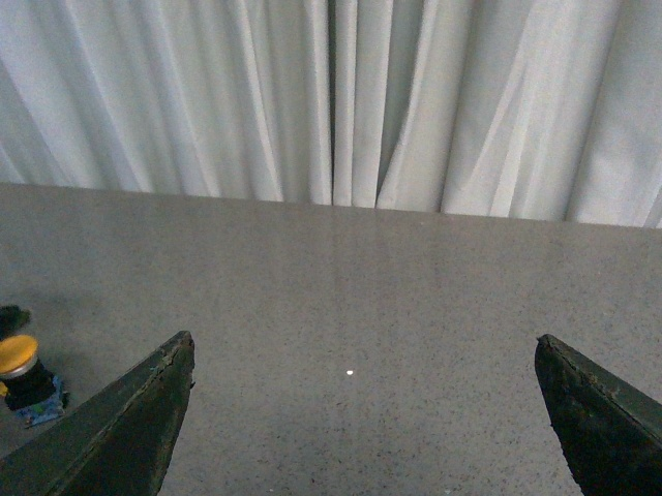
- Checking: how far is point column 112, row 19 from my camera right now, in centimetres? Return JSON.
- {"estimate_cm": 61.7}
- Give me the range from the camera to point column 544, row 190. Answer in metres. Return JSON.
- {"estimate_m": 0.612}
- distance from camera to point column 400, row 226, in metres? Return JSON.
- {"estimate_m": 0.622}
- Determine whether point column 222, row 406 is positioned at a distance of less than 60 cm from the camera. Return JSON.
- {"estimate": true}
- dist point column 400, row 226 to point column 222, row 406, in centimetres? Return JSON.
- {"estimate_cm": 37.4}
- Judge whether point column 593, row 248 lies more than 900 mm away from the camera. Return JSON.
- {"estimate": false}
